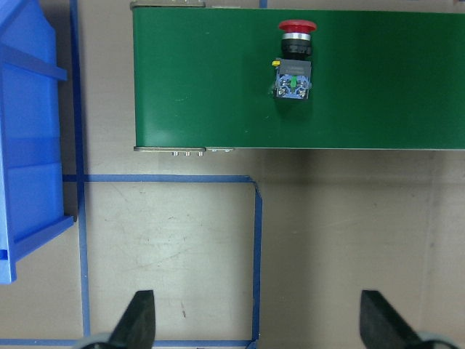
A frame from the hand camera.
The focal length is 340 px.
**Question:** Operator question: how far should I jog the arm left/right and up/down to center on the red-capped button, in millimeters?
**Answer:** 48 mm right / 194 mm up

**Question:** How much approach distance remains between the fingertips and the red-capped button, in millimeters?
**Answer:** 223 mm

